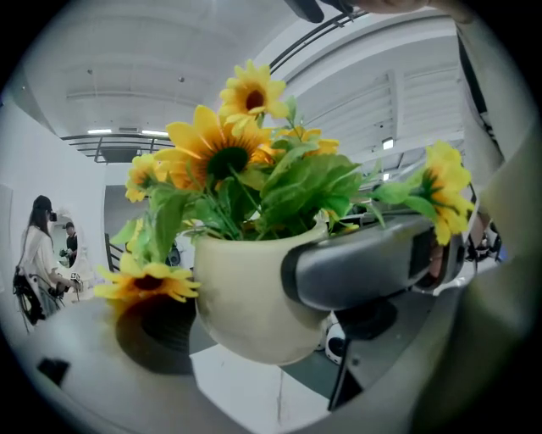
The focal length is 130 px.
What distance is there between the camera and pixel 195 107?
365.5 cm

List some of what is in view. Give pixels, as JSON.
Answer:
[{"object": "cream pot", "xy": [246, 297]}]
